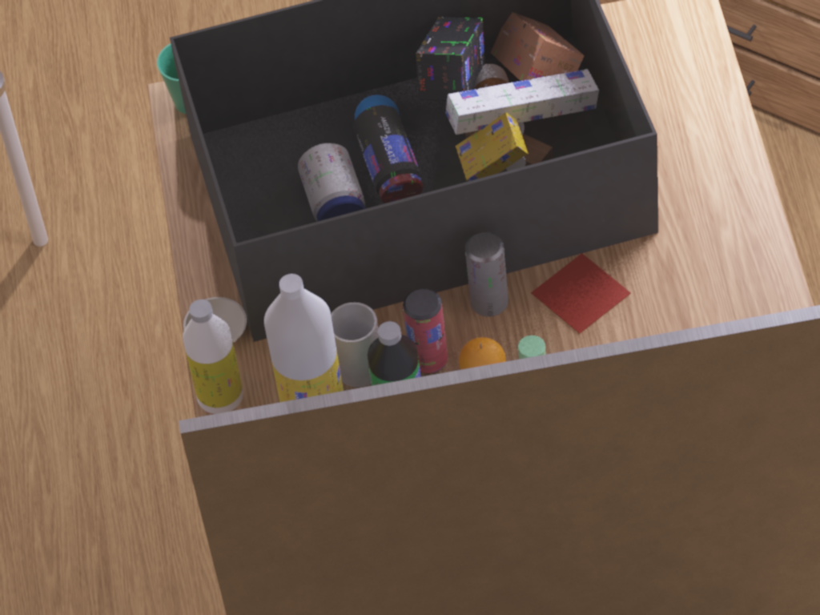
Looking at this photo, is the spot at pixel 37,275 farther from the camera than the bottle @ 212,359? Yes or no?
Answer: Yes
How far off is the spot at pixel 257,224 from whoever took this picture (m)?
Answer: 4.17
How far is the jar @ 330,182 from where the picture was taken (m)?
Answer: 4.11
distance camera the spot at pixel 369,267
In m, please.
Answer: 3.99
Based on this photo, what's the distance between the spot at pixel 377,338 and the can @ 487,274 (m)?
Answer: 0.20
